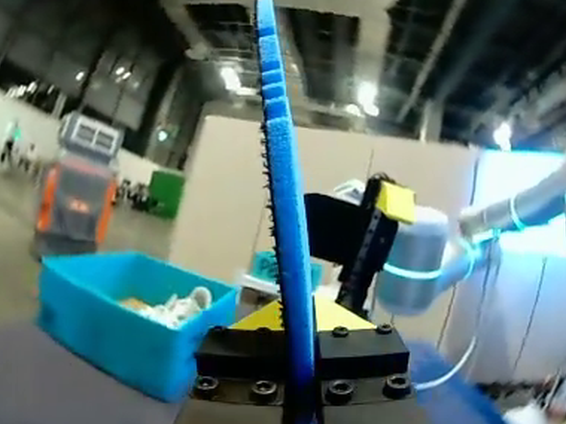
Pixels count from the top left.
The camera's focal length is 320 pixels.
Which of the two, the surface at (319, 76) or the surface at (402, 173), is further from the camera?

the surface at (319, 76)

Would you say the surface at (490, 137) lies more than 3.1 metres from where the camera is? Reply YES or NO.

YES

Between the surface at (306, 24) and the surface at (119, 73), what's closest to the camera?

the surface at (306, 24)

